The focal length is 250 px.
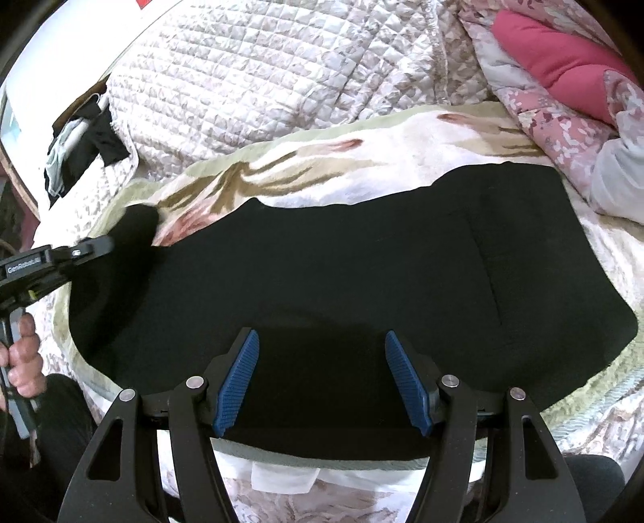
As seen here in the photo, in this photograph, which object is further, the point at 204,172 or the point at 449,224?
the point at 204,172

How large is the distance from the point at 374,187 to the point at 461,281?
14.9 cm

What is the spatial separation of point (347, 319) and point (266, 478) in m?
0.123

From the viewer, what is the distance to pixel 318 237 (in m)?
0.202

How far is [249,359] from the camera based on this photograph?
102 mm

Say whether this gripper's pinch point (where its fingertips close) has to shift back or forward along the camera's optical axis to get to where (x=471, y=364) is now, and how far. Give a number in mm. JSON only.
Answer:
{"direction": "back", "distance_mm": 30}

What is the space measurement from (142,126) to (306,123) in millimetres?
437

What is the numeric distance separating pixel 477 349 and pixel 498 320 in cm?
1.9

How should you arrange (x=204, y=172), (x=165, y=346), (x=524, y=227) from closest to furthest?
1. (x=524, y=227)
2. (x=165, y=346)
3. (x=204, y=172)

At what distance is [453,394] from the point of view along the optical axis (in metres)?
0.065

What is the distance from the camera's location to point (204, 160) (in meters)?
0.475

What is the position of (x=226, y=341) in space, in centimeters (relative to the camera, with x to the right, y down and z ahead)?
(-7.0, 5.3, 16.9)

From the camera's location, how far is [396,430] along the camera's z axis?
10.2 cm

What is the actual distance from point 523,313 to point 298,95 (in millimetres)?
474

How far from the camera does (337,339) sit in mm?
142

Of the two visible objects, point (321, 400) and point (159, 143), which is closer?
point (321, 400)

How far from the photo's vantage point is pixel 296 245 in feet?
0.675

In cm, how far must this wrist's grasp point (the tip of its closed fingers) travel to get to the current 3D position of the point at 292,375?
3.5

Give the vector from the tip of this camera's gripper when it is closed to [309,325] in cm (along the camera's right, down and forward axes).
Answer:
(-0.8, -0.1, 2.6)

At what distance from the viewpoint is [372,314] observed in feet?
0.467

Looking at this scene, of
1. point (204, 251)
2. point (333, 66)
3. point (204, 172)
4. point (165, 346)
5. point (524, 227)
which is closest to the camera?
point (524, 227)

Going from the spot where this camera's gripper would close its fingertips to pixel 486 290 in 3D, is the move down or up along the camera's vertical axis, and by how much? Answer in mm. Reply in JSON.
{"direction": "up", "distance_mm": 25}

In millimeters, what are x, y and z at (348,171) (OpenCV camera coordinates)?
(31, -111, 265)

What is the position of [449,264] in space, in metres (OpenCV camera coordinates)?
(0.077, -0.003, 0.135)

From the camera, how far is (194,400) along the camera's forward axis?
0.064 metres

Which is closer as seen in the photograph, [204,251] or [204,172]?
[204,251]

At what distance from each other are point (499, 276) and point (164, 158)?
69.2 centimetres
